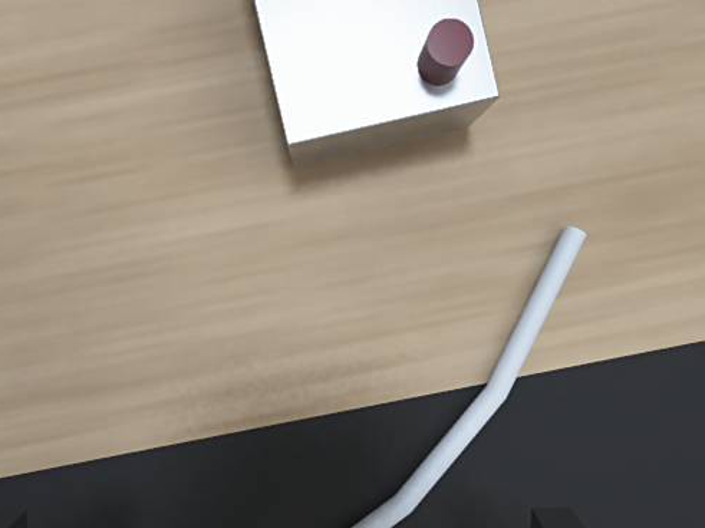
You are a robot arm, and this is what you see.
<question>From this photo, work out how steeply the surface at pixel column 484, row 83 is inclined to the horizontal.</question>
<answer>about 0 deg</answer>
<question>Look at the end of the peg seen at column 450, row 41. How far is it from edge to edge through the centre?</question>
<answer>about 1.1 cm</answer>
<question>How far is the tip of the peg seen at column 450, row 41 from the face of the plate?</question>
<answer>about 1.5 cm</answer>
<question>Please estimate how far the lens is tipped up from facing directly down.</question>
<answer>about 3 deg</answer>
